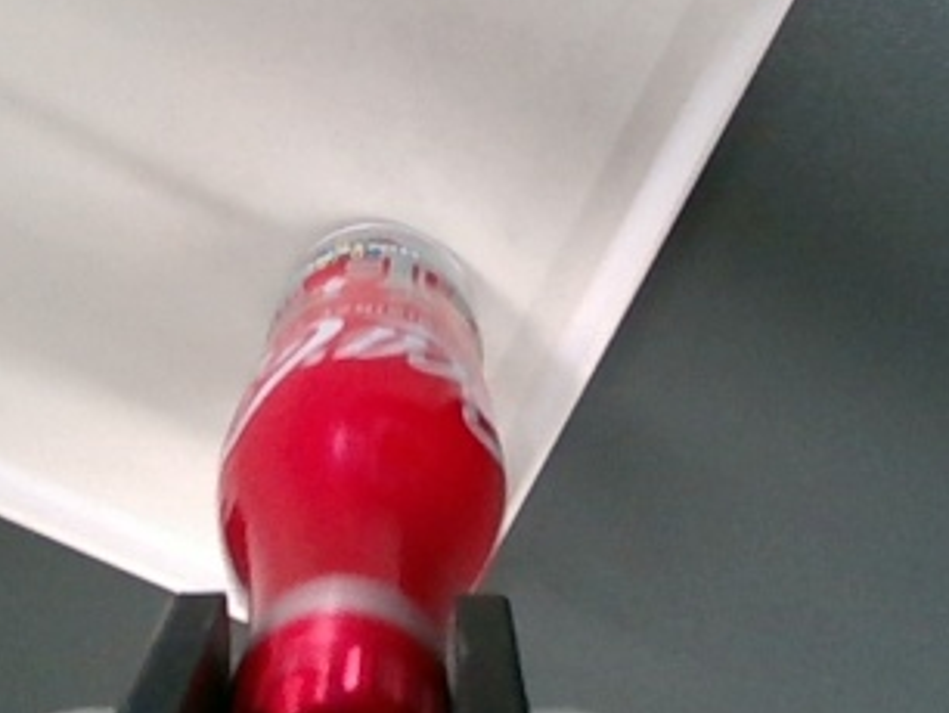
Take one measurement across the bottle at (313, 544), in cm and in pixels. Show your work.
Actual size ≈ 3.9 cm
Edges: (220, 525), (478, 580)
Apparent size = √((478 − 220)² + (580 − 525)²) = 264 px
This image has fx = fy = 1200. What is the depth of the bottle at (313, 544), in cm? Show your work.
Depth = focal length × actual size ÷ apparent size = 1200 × 3.9 ÷ 264 = 17.7 cm
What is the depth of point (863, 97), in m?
0.307
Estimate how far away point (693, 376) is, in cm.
32.0
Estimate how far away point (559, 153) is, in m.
0.306
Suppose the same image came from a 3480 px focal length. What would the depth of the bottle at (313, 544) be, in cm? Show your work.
Depth = focal length × actual size ÷ apparent size = 3480 × 3.9 ÷ 264 = 51.4 cm
